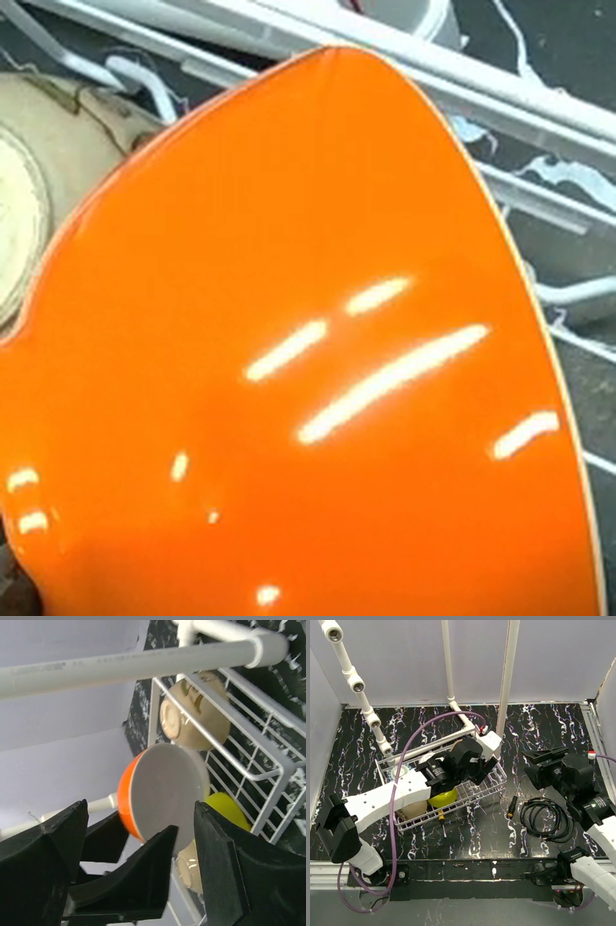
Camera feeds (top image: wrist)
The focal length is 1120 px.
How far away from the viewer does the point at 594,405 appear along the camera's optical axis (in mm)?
327

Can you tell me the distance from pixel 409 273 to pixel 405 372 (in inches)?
0.40

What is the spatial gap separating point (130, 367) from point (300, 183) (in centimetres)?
2.7

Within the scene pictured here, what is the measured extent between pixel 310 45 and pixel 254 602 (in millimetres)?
136

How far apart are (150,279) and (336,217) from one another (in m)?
0.022

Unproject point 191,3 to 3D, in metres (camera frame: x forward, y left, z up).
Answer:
(0.231, 0.023, 0.060)

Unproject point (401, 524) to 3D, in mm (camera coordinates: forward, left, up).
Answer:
(108, -9, -21)

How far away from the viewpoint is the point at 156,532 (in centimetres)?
11.4

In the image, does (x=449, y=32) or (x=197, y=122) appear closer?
(x=197, y=122)

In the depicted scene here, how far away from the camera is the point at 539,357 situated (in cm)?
11.0

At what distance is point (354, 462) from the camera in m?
0.109

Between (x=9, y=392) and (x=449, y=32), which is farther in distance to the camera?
(x=449, y=32)

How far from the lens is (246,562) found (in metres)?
0.110

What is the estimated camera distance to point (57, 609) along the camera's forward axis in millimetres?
122

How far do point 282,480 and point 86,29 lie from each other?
31.4cm

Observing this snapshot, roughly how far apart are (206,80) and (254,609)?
27.6 centimetres

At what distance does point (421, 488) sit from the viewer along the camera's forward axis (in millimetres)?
108

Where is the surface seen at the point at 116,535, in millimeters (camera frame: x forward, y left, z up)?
(116, 20, -24)

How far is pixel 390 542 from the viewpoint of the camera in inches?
4.25

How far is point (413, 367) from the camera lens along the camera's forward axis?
11.0 cm
